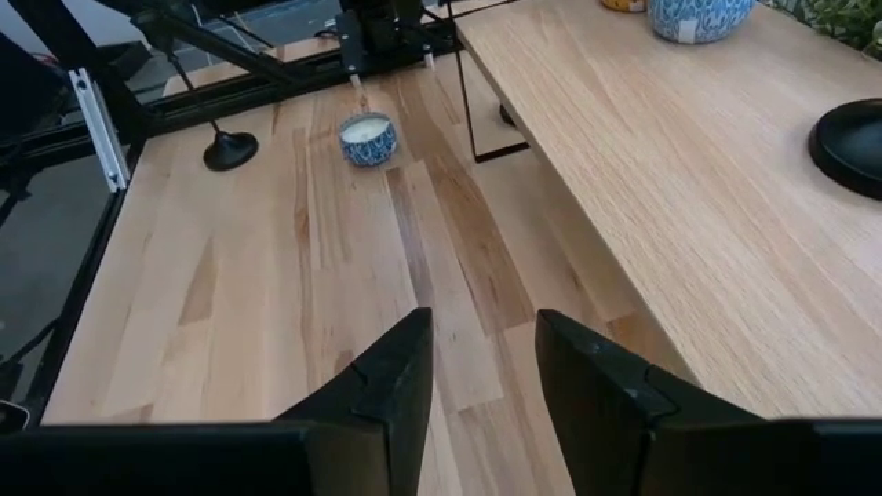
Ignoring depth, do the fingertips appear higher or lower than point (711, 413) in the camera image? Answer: higher
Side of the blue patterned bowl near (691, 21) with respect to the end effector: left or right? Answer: right
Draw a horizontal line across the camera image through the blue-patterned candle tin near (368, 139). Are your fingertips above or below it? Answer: below
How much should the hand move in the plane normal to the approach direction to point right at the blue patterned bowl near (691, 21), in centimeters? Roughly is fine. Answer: right 14 centimetres; up 9 centimetres
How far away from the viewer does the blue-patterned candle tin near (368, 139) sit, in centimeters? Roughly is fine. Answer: approximately 47 centimetres
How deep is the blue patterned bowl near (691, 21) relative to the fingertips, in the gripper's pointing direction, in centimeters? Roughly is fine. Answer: approximately 21 centimetres
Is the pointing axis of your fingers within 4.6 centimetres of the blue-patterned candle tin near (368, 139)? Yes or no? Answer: no
